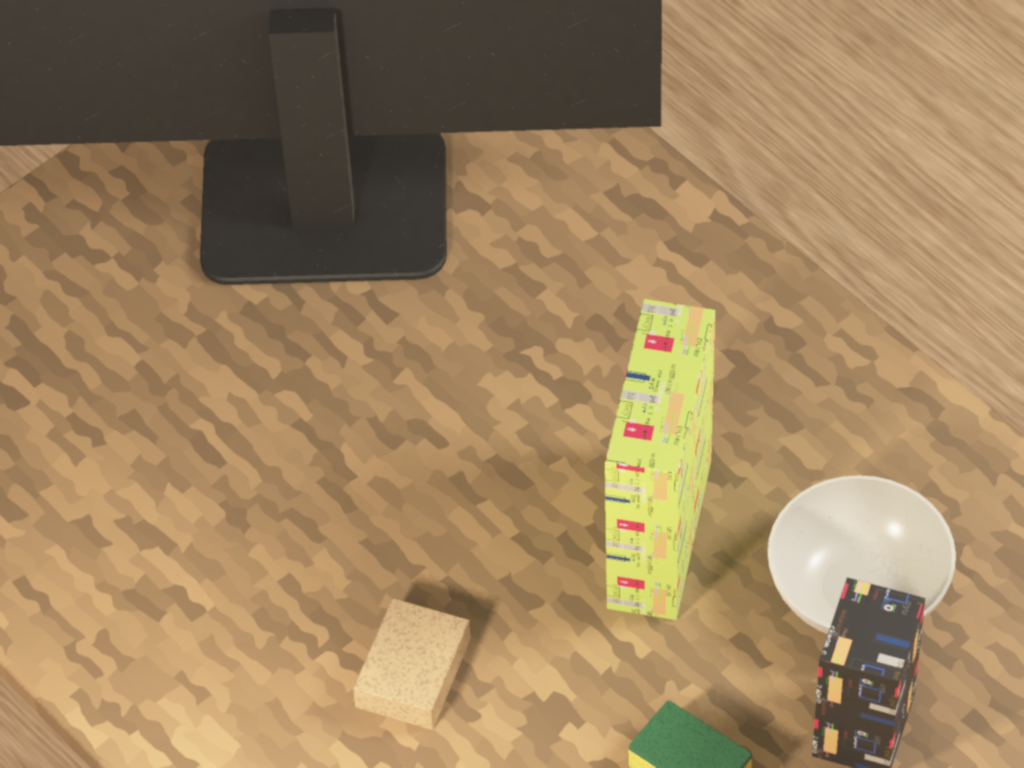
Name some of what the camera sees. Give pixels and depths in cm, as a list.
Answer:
- bowl [858, 545]: 326.3 cm

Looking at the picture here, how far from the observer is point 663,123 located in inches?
170.23

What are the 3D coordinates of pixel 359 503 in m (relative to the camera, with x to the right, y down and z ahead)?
(-0.130, 0.102, 3.308)

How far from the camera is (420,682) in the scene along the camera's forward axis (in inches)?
124.73

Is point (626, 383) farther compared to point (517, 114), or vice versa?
point (517, 114)

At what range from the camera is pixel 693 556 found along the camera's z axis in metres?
3.27

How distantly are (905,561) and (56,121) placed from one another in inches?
32.64

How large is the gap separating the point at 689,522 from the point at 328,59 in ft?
1.63

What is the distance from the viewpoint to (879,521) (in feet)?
10.69

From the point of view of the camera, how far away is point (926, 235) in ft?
13.86

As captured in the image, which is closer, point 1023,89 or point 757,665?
point 757,665

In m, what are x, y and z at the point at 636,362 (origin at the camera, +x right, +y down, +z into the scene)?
(0.100, -0.017, 3.113)

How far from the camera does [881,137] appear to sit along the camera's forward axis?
14.121 ft

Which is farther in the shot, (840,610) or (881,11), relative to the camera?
(881,11)

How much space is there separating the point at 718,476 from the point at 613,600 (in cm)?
16.2

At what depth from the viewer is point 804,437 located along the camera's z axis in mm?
3334

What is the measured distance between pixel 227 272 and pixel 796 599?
0.60 meters

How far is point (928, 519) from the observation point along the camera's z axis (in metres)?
3.23
